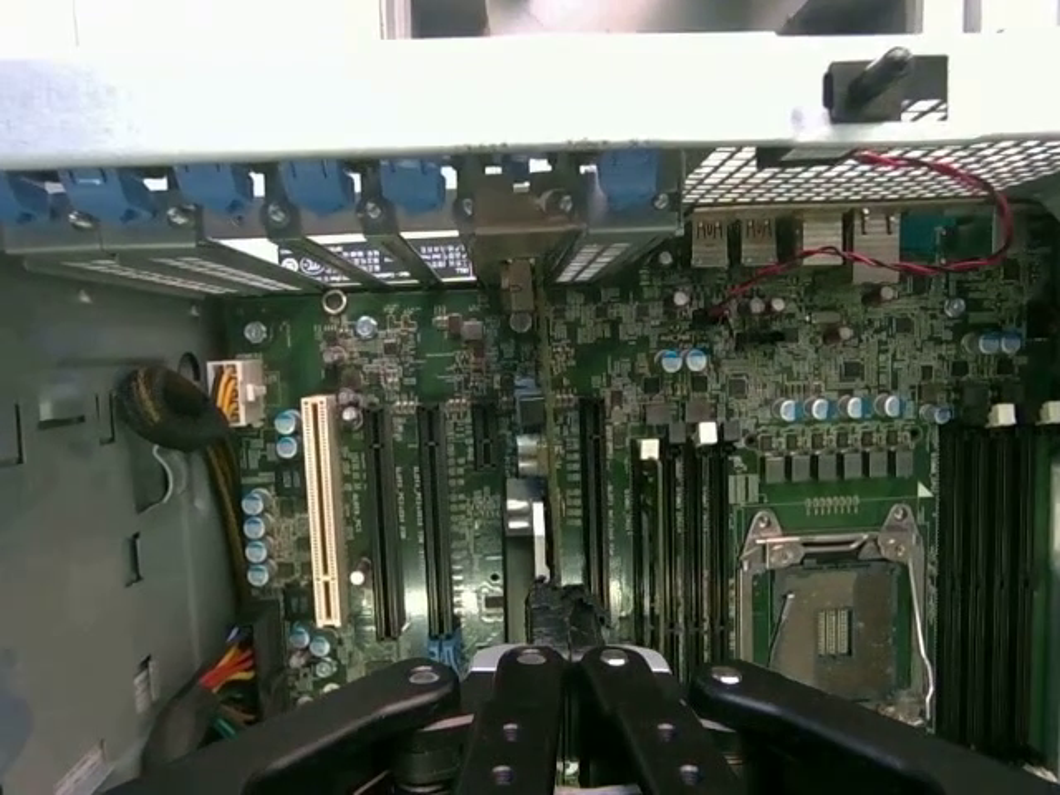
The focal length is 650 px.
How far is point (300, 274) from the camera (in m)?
0.201
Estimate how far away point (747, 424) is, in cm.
25.4
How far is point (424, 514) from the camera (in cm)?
25.2
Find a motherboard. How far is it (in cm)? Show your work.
Position in the image: (741, 464)
Edge pixels: (243, 481), (1046, 477)
Apparent size = √((1046 - 243)² + (481 - 477)²) = 803 px
Real size ≈ 31.9 cm
Distance from the camera = focal length × real size / apparent size = 650 × 31.9 / 803 = 25.8 cm
